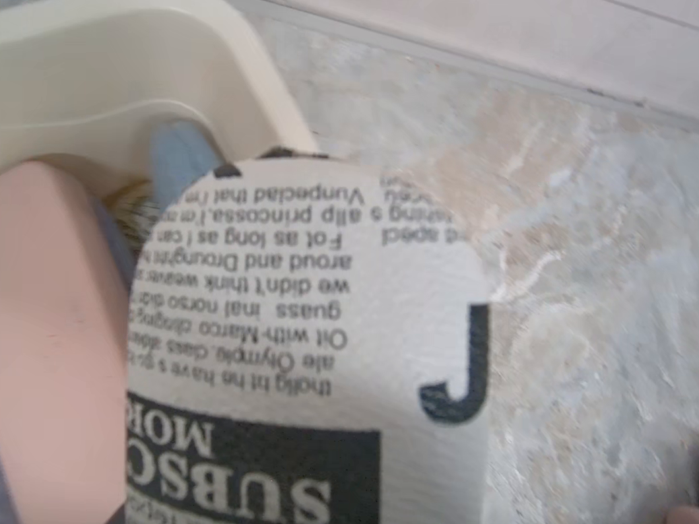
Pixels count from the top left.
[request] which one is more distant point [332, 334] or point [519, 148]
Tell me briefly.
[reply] point [519, 148]
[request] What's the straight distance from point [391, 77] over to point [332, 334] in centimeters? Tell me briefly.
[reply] Looks like 39.0cm.
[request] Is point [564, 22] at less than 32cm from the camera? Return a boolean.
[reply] False
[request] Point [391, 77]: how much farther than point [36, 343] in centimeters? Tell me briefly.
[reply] Around 23.6cm deeper.
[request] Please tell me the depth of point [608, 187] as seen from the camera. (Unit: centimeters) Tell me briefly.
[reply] 46.7cm or so.
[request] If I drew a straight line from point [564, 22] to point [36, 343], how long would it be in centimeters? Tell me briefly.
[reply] Roughly 50.4cm.
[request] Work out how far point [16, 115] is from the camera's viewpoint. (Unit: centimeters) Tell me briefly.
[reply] It's 17.1cm away.
